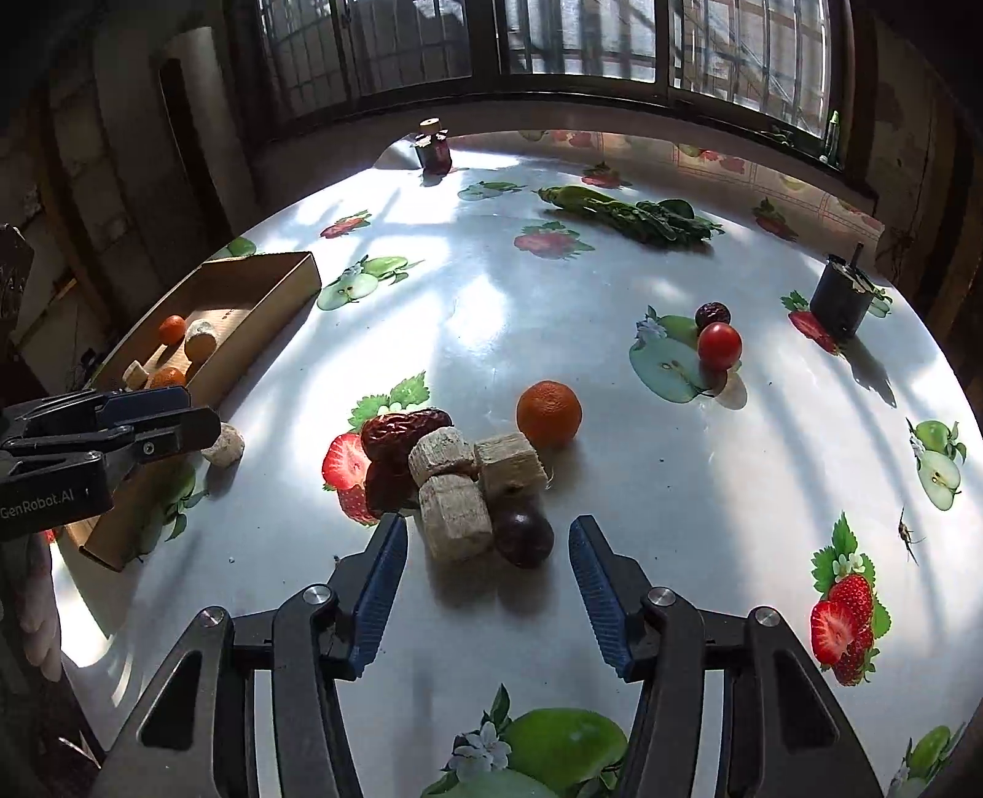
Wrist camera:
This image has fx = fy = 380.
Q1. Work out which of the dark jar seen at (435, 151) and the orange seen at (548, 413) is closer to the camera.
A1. The orange.

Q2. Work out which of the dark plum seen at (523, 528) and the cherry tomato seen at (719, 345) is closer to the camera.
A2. The dark plum.

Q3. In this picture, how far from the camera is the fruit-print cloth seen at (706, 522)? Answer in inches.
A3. About 5.9 inches.

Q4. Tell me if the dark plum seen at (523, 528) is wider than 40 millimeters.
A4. No.

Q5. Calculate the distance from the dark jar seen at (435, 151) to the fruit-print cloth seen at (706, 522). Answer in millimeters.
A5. About 648 millimeters.

